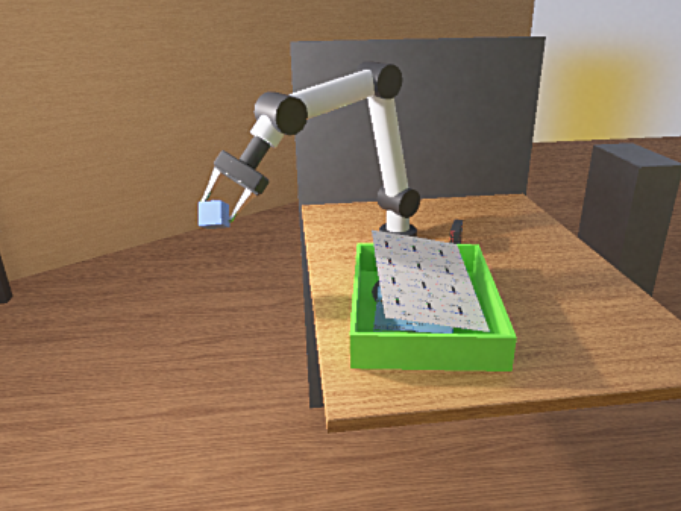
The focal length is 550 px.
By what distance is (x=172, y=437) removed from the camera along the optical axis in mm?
2075

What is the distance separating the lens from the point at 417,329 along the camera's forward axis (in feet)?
3.66

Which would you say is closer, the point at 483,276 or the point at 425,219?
the point at 483,276

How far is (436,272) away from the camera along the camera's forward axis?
118.1cm

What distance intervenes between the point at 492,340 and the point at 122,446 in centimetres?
159.9

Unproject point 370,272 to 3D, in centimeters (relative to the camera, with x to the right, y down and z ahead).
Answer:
(7.9, 4.1, 137.5)

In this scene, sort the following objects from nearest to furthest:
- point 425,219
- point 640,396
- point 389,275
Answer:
point 640,396, point 389,275, point 425,219

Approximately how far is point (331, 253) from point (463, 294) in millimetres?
453

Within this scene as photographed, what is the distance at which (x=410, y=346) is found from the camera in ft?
3.29

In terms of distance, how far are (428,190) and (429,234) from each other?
0.31m

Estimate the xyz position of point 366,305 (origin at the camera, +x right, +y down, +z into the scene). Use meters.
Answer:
(0.060, 0.112, 1.230)

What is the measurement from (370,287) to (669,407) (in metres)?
1.58

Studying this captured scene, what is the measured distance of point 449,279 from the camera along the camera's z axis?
116.9 centimetres

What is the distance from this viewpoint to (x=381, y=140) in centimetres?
138.3

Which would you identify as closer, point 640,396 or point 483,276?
point 640,396

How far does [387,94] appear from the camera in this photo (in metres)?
1.30

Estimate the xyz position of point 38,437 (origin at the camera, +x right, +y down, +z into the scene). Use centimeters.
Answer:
(-112.7, 68.0, 209.3)

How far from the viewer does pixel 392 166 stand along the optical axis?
1.42 meters

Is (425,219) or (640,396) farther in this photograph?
(425,219)

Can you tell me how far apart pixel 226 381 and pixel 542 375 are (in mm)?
1636

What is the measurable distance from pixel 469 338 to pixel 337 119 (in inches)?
37.69

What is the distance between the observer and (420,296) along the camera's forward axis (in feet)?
3.61

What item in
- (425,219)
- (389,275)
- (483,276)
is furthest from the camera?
(425,219)
